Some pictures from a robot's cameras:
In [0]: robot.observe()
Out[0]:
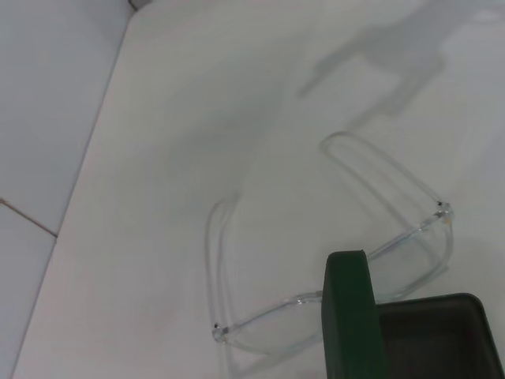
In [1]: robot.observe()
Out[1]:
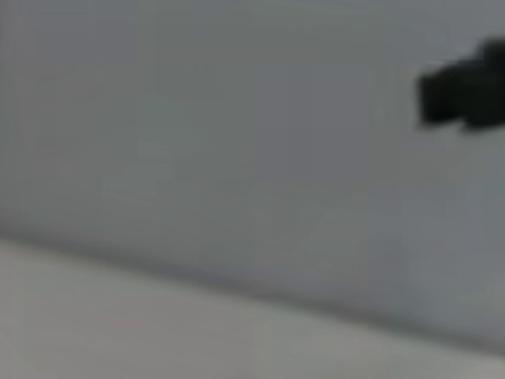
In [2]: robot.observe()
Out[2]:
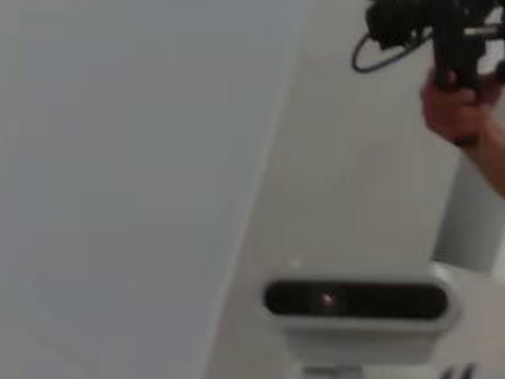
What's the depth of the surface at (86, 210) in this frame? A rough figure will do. 33 in.
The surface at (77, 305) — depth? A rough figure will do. 33 in.
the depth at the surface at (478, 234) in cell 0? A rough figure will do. 11 in.
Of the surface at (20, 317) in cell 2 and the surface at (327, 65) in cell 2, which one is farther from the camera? The surface at (327, 65) in cell 2.
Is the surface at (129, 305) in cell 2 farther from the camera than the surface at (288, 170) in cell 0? Yes.
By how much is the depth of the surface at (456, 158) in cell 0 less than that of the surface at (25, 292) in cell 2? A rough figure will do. 21 in.
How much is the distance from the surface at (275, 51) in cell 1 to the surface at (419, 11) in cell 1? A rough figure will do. 4 in.
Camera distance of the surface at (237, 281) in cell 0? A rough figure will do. 13 in.
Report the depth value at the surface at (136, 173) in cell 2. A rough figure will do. 33 in.
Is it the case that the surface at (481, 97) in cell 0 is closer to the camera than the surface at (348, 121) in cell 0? Yes.
